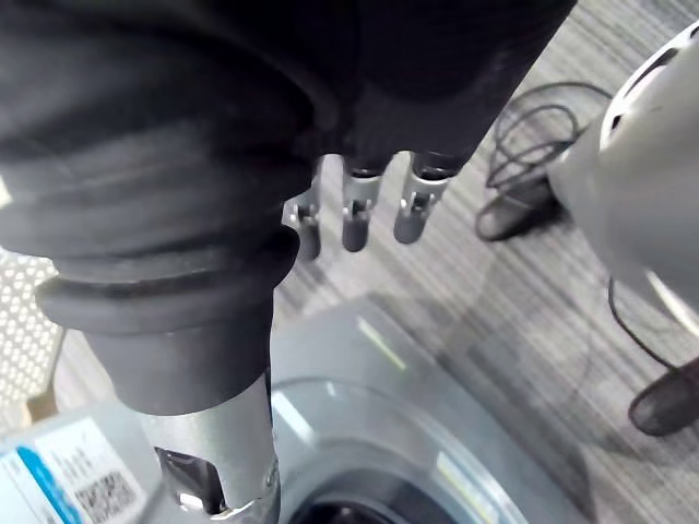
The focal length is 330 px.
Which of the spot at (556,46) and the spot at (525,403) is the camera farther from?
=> the spot at (525,403)
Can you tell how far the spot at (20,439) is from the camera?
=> 0.207 m
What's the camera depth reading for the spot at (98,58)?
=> 0.037 m
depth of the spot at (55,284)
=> 0.052 m
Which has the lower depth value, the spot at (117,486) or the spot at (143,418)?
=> the spot at (143,418)
